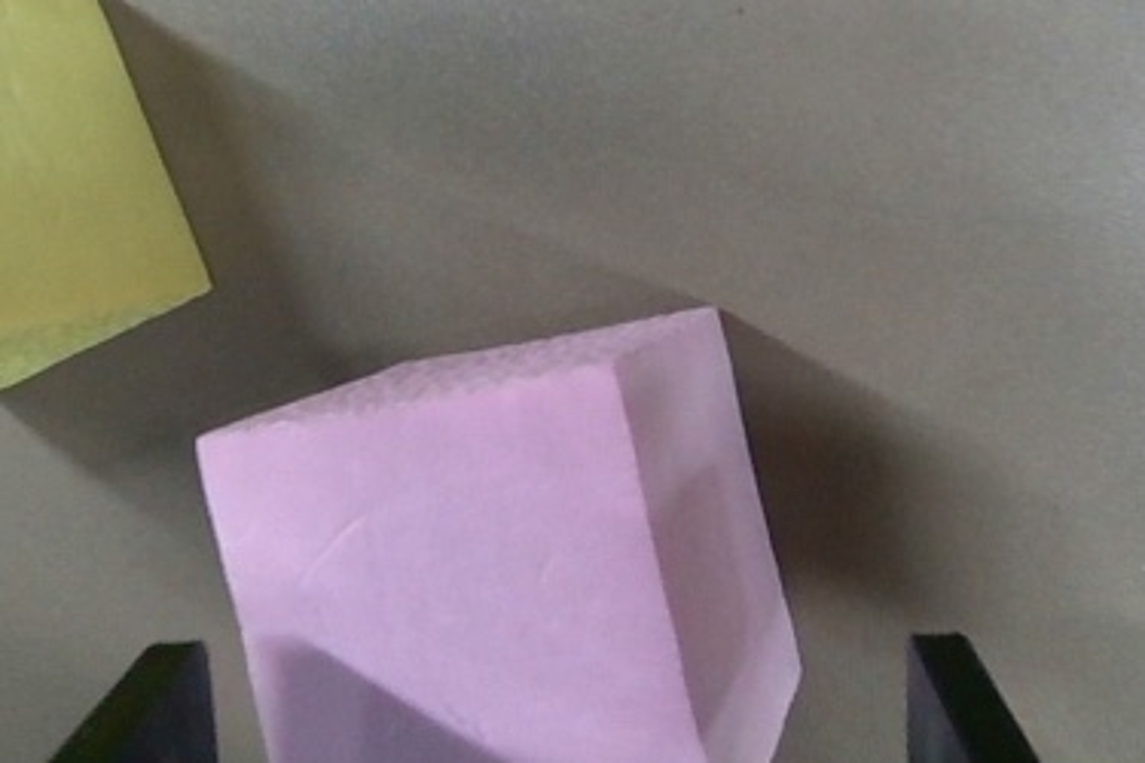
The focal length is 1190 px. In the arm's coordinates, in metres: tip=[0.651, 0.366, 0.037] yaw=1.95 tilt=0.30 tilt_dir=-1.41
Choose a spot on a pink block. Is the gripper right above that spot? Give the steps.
Pink block: pixel (508, 602)
Spot straight below the gripper: (564, 654)
Offset right in the image ≈ 0.001 m
Offset up in the image ≈ 0.016 m
Image right, in the arm's axes = (cos(yaw), sin(yaw)) = (cos(1.95), sin(1.95)) = (-0.370, 0.929)
Image up, in the arm's axes = (-sin(yaw), cos(yaw)) = (-0.929, -0.370)
Move = offset right × image right + offset up × image up = 0.001 × (-0.370, 0.929) + 0.016 × (-0.929, -0.370) = (-0.015, -0.005) m
Goal = tip + move = (0.651, 0.366) + (-0.015, -0.005) = (0.636, 0.361) m
Distance to move = √((-0.015)² + (-0.005)²) = 0.016 m
Lined up (within 0.02 m)? 0.016 < 0.02, so yes
